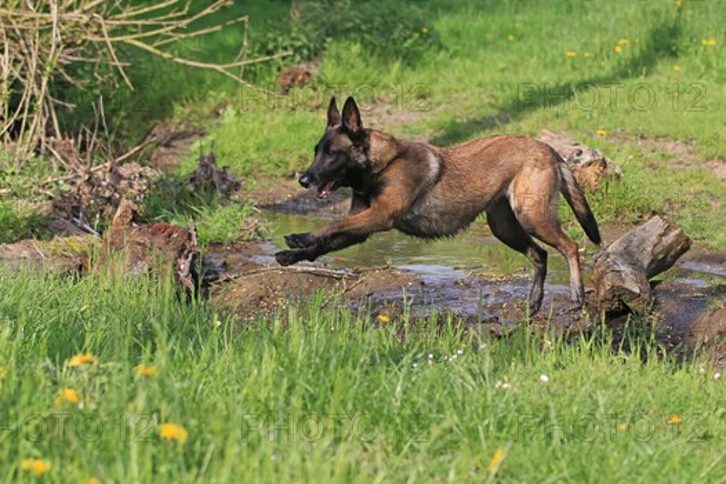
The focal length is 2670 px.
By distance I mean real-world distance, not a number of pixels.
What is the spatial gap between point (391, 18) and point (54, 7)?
1032cm

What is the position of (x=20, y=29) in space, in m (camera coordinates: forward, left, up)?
(22.83, 2.93, 1.82)

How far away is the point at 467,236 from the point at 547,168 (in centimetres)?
487

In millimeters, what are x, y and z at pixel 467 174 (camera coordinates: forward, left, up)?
(16997, -663, 431)

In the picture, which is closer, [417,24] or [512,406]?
[512,406]

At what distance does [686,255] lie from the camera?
20.1 m

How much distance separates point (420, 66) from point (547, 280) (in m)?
11.6

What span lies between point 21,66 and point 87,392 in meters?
14.5

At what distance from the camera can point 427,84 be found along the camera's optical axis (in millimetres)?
29671

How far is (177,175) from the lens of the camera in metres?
24.8

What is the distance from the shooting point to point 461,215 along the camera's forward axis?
17.0 metres

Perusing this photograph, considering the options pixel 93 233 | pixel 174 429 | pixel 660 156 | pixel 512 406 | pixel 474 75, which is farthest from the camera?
pixel 474 75

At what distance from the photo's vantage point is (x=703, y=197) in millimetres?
22205

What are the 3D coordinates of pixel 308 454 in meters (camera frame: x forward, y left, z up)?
(8.74, 0.18, -0.70)

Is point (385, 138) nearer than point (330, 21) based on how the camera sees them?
Yes

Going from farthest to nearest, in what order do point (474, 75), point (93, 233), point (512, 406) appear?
point (474, 75), point (93, 233), point (512, 406)

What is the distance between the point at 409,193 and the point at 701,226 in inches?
208

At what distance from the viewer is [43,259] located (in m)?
17.5

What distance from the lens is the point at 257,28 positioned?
3187 cm

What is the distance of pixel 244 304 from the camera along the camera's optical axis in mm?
17254

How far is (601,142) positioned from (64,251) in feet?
25.9

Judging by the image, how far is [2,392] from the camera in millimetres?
8763

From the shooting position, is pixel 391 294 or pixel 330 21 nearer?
pixel 391 294
